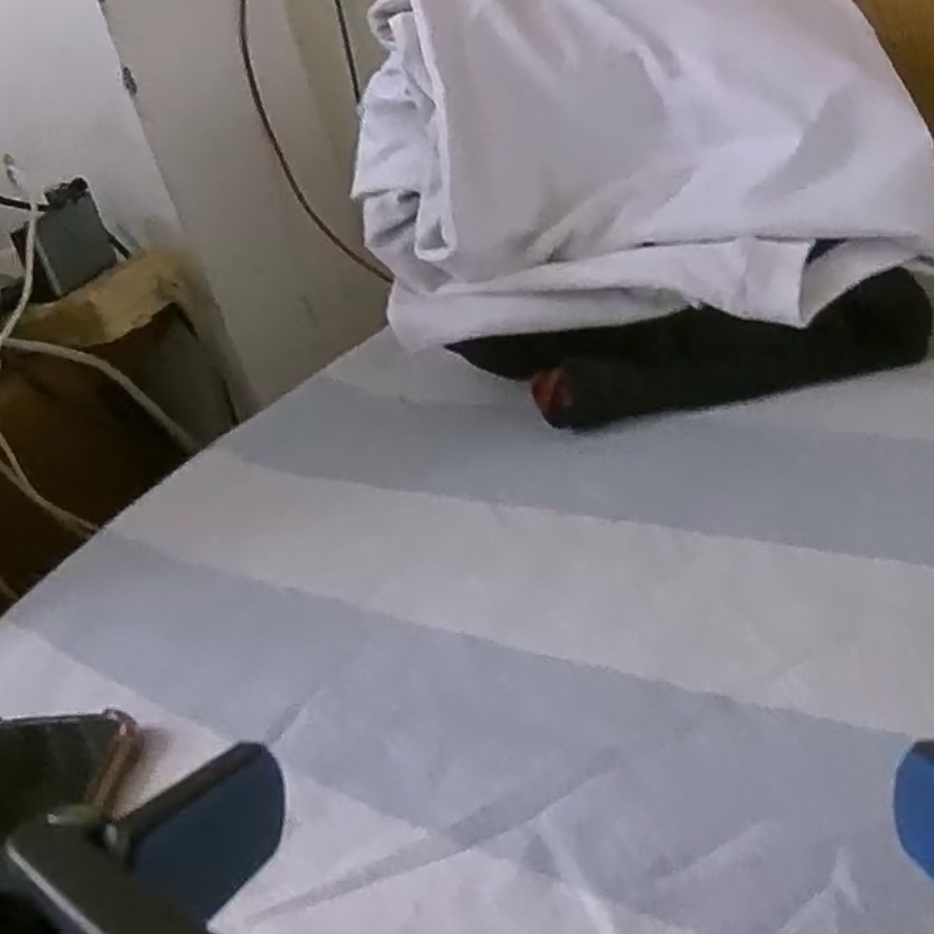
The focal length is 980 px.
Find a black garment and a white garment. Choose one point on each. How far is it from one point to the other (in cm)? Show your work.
Black garment: at (696, 356), depth ≈ 35.4 cm
White garment: at (580, 138), depth ≈ 35.7 cm
Offset across the image ≈ 9.8 cm
Depth offset = 35.7 - 35.4 = 0.3 cm
Straight-line distance = sqrt(offset across the image^2 + depth offset^2) = sqrt(9.8^2 + 0.3^2) = 9.8 cm
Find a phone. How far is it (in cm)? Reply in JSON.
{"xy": [21, 769], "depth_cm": 25.9}
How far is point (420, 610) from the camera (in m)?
0.293
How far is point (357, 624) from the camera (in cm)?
29.5
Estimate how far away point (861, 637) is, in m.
0.239
